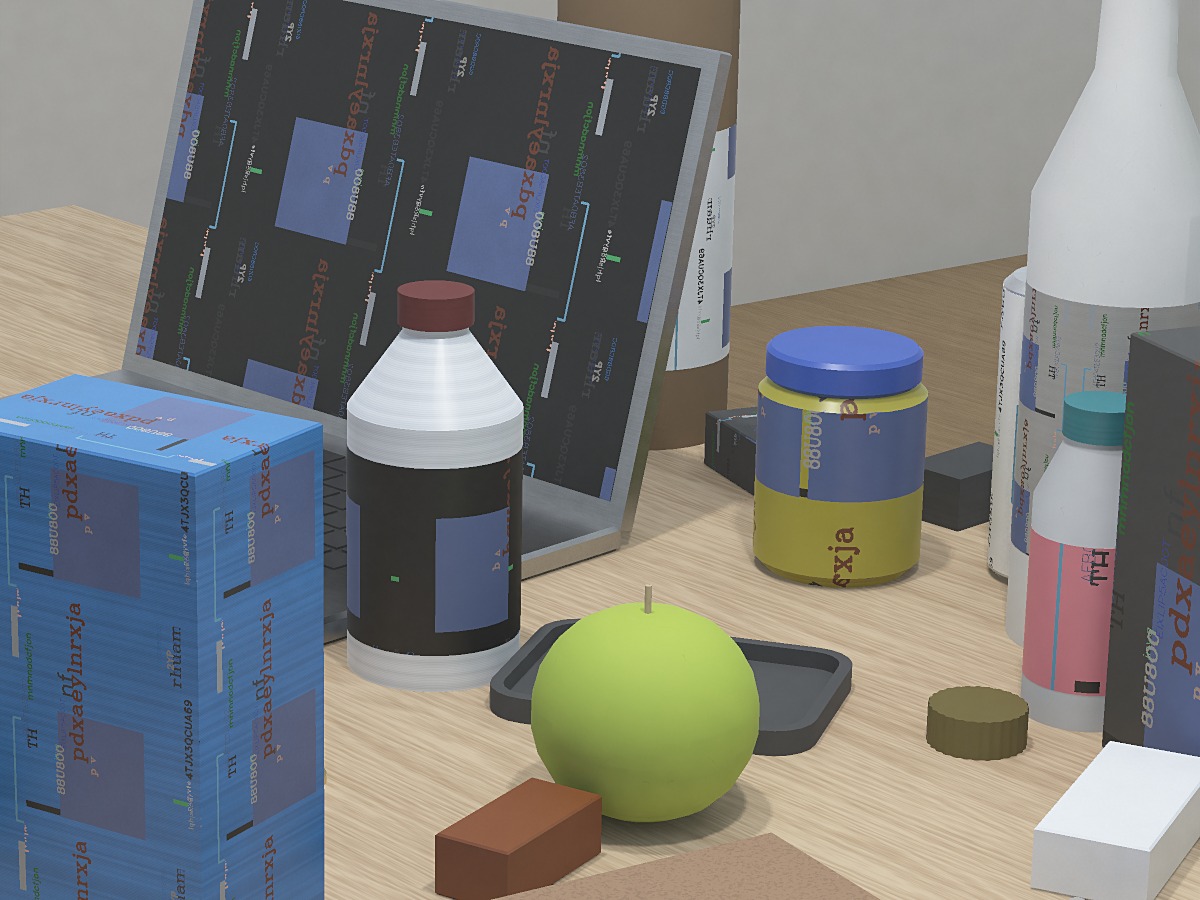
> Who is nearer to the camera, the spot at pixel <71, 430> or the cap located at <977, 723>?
The spot at pixel <71, 430> is closest.
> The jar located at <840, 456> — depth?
Its depth is about 1.42 metres.
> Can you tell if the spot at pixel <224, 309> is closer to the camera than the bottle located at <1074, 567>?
No
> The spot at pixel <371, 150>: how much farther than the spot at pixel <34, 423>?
I'd say 0.55 metres.
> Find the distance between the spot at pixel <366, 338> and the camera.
About 1.59 metres.
